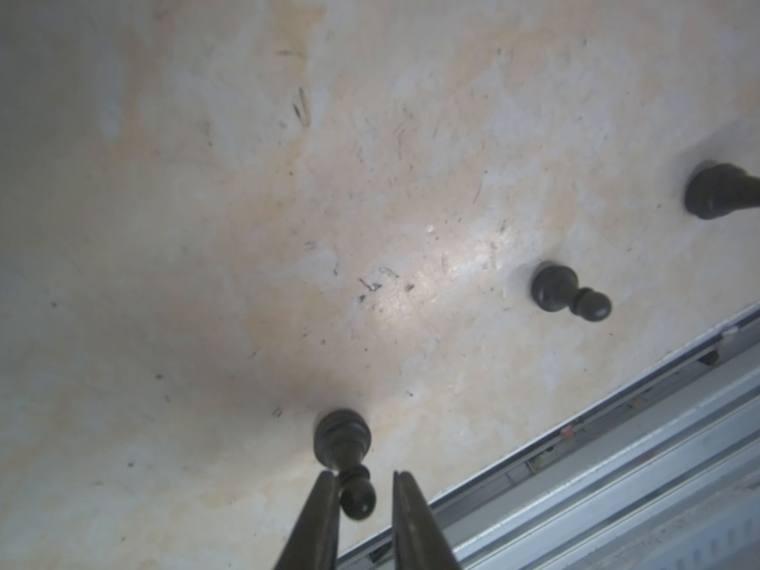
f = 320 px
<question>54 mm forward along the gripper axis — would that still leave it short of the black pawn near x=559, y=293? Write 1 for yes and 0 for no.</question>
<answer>0</answer>
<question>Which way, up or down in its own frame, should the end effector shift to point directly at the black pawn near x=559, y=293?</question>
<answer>up</answer>
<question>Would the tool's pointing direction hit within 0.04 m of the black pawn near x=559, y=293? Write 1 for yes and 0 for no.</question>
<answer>0</answer>
